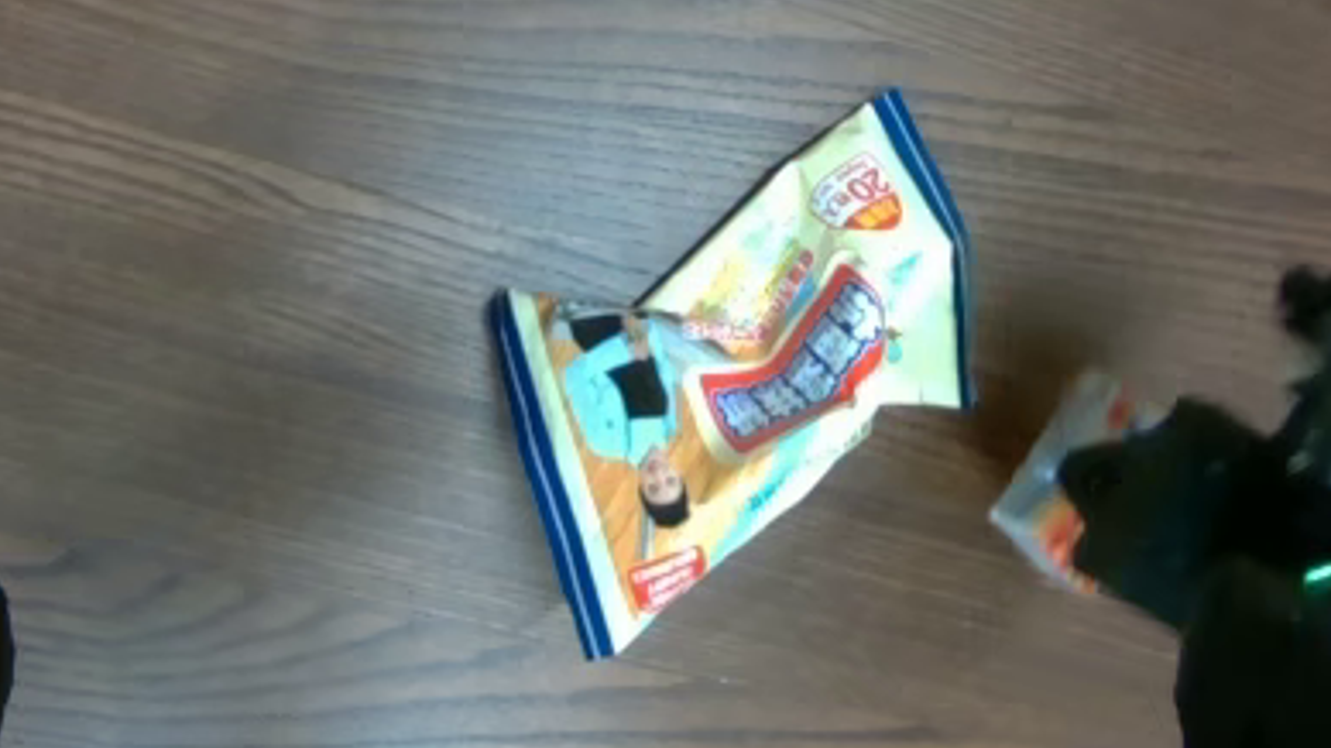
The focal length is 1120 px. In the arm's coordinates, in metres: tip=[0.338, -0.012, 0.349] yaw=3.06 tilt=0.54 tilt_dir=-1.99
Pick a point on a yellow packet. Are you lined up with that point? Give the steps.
Yellow packet: pixel (698, 396)
Where the gripper would land: (400, 354)
Gap right in the picture ≈ 0.109 m
Gap up in the picture ≈ -0.012 m
Picture right, in the arm's axes = (cos(yaw), sin(yaw)) = (cos(3.06), sin(3.06)) = (-0.997, 0.082)
Picture up, in the arm's axes = (-sin(yaw), cos(yaw)) = (-0.082, -0.997)
Move = gap right × picture right + gap up × picture up = 0.109 × (-0.997, 0.082) + (-0.012) × (-0.082, -0.997) = (-0.108, 0.021) m
New position = tip + move = (0.338, -0.012) + (-0.108, 0.021) = (0.230, 0.009) m
Distance to move = √((-0.108)² + 0.021²) = 0.110 m
Lined up (within 0.02 m)? 0.110 ≥ 0.02, so no
